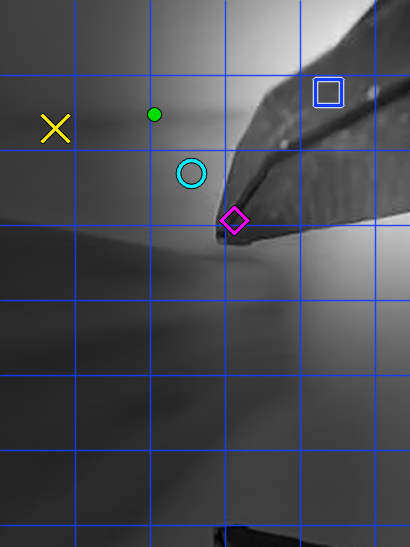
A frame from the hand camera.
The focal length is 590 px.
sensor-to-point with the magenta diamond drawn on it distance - 3 inches
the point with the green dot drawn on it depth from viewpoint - 6 inches
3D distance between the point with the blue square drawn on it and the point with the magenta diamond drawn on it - 1 inch
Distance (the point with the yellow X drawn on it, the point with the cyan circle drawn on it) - 2 inches
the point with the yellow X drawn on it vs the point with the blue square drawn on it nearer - the point with the blue square drawn on it
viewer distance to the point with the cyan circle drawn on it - 6 inches
